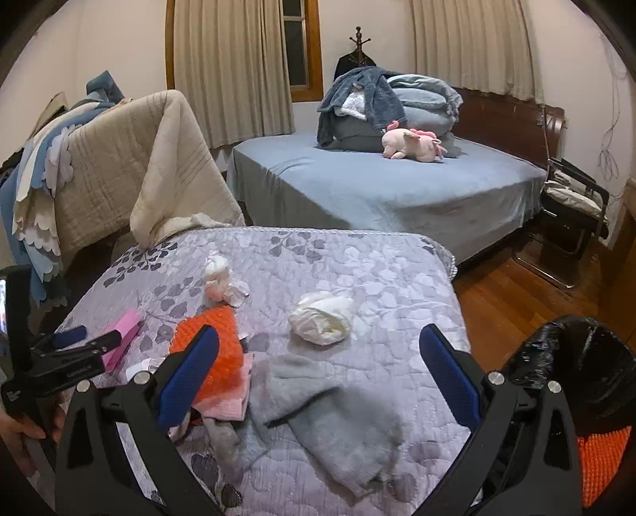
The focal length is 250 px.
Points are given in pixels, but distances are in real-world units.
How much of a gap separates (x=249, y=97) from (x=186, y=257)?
7.511ft

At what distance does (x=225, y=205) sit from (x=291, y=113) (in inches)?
83.98

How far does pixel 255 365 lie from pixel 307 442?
8.0 centimetres

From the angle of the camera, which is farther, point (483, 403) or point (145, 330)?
point (145, 330)

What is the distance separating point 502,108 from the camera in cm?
138.5

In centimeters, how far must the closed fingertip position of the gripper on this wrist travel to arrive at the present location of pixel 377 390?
9.9

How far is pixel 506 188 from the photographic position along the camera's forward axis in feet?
2.878

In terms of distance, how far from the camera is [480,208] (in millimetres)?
808

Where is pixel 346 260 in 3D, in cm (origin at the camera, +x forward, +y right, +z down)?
(32.8, 3.7, 0.0)

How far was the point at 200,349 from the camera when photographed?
0.092 metres

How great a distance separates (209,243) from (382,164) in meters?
0.752

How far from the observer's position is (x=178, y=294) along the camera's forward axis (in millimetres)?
287

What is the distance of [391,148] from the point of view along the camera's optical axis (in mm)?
1034

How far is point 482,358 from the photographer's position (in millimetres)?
673

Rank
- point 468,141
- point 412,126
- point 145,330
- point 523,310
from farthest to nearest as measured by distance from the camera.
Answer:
point 468,141
point 412,126
point 523,310
point 145,330

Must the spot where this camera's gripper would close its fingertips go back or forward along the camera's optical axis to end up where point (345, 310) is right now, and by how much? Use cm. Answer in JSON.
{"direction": "forward", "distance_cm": 8.2}

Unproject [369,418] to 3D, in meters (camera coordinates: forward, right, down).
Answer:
(0.128, 0.032, 0.099)

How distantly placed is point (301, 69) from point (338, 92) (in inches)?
61.53

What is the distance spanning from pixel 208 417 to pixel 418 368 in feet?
0.569

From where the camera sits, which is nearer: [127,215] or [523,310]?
[127,215]

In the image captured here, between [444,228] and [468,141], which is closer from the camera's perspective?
[444,228]

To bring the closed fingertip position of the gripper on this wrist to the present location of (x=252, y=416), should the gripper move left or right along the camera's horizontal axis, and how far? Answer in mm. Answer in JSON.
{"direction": "left", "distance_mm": 49}

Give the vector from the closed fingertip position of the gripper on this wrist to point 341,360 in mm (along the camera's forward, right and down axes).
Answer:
(78, 19, 54)

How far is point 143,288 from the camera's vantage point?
0.297 metres

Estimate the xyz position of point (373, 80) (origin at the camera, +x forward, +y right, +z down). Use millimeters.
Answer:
(1061, 302, -1004)

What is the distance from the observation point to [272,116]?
6.985 feet

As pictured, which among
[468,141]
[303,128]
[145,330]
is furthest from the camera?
[303,128]
